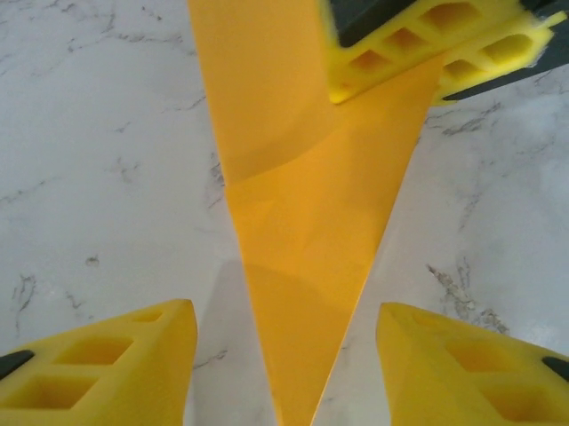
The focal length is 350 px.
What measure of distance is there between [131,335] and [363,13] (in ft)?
0.27

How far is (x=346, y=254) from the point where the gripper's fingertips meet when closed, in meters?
0.03

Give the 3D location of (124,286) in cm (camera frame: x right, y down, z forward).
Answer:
(-5.9, 2.8, 12.9)

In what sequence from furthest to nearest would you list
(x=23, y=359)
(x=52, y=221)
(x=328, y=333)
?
(x=52, y=221) > (x=328, y=333) > (x=23, y=359)

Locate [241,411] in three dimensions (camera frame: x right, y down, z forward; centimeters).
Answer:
(-1.4, 6.7, 11.6)

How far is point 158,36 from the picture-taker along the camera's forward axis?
0.16 meters

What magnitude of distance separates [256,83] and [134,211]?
73mm

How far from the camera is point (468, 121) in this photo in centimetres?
14.5

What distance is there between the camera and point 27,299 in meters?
0.13

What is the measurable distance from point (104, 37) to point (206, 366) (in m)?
0.15

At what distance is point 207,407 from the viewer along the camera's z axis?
0.384 feet

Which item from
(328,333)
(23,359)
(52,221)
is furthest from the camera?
(52,221)

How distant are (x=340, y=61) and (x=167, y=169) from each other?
0.274ft

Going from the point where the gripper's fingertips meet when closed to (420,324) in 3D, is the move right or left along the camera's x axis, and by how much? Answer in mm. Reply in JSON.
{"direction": "right", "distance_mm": 30}

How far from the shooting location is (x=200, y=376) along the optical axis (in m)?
0.12

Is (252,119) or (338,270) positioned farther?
(252,119)

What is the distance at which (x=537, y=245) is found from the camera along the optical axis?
0.427 feet

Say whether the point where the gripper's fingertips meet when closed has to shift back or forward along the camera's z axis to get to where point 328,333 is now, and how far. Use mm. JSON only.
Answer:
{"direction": "forward", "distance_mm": 20}

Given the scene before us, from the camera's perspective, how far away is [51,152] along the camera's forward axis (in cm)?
14.5

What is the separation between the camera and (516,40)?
7.7 centimetres

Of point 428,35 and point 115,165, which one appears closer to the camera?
point 428,35

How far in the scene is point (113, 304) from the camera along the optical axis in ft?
0.42

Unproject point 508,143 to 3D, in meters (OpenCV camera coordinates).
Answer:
(0.093, -0.028, 0.142)

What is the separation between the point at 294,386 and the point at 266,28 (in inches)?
5.70

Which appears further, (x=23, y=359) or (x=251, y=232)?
(x=251, y=232)

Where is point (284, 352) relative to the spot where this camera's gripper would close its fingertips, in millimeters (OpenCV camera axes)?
(0, 18, 22)

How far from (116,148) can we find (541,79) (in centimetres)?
18.5
